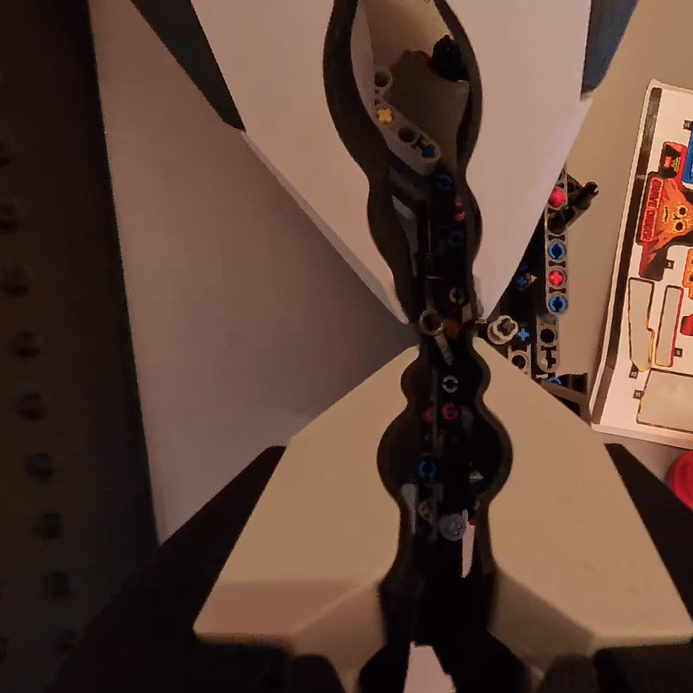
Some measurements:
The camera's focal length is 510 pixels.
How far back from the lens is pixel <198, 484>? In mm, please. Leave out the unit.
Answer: 212
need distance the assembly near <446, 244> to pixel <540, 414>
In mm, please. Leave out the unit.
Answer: 66
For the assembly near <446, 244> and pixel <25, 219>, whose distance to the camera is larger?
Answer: pixel <25, 219>
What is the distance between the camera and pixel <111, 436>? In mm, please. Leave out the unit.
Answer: 204
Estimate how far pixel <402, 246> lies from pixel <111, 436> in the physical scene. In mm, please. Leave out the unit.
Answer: 136
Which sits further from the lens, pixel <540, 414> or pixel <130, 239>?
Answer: pixel <130, 239>
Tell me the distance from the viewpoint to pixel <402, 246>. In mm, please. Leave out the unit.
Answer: 131
